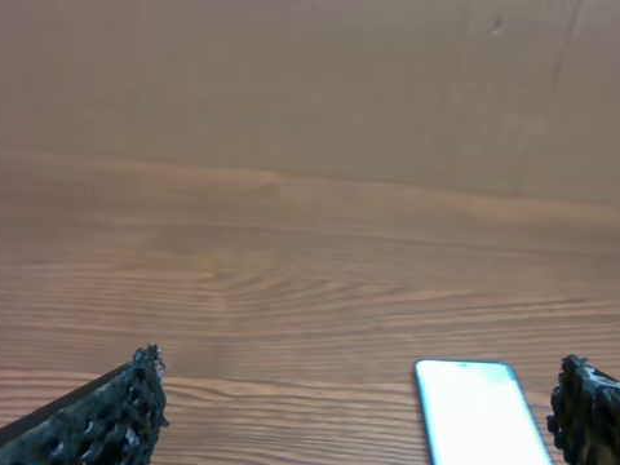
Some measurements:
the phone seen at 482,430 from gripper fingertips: 0.217 m
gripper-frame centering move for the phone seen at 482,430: right: 0.078 m, down: 0.164 m
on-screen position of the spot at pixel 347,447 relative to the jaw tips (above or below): below
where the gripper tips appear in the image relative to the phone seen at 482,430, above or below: above
